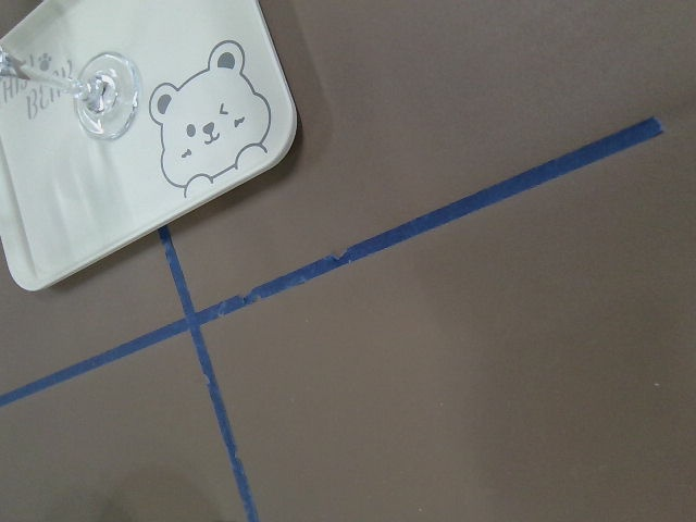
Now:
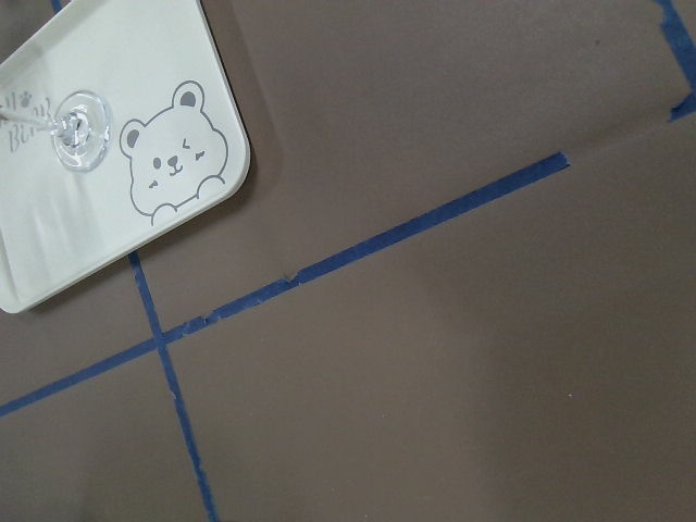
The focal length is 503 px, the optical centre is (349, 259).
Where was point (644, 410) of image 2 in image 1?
out of view
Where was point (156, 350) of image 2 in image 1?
[188, 331]
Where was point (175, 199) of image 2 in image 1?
[211, 169]
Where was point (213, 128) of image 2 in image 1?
[254, 92]
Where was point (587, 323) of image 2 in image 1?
[679, 306]
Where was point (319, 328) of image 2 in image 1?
[370, 310]
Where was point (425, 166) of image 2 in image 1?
[496, 133]
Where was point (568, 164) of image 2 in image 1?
[661, 131]
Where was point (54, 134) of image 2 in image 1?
[79, 97]
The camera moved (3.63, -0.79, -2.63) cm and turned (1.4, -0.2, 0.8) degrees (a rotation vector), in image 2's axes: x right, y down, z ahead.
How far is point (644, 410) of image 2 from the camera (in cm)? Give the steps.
Same point in image 1: out of view, so can't triangulate
Estimated depth ≈ 26.9 cm
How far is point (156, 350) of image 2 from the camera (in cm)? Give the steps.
Same point in image 1: (188, 331)
Lens distortion: small
With the camera's turn undone = (188, 331) rotated by (-1.4, 0.2, -0.8) degrees = (190, 346)
Parallax in x = 190 - 156 = 34 px
Pixels from centre = 190 - 349 = -159 px
Depth = (focal length * move right - pixels from centre * move ahead) / parallax = (503 * 3.63 - (-159) * (-2.63)) / 34 = (1825.89 - 418.17) / 34 = 1407.72 / 34 = 41.4 cm
